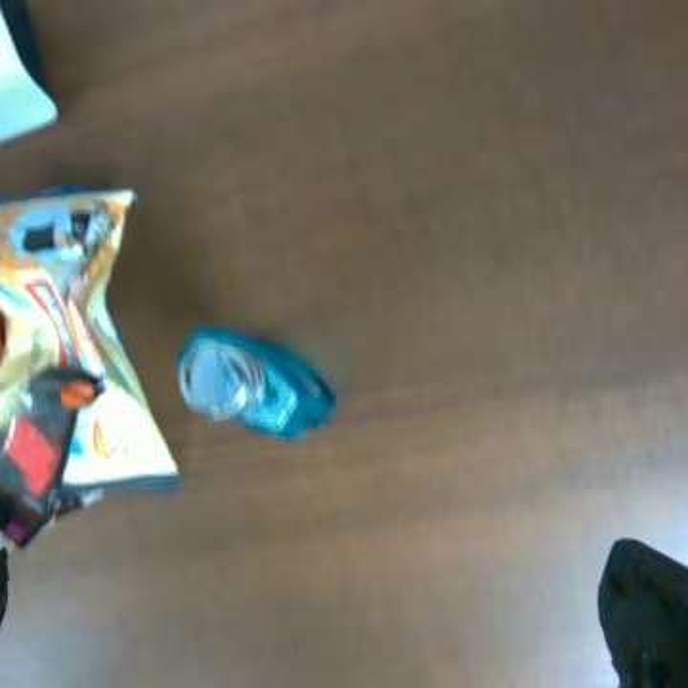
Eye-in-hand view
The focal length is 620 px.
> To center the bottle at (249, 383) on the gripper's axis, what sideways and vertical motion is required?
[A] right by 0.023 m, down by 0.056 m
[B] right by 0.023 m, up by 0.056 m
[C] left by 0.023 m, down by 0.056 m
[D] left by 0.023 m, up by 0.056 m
C
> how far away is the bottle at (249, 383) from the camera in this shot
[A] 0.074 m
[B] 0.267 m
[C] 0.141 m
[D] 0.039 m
B
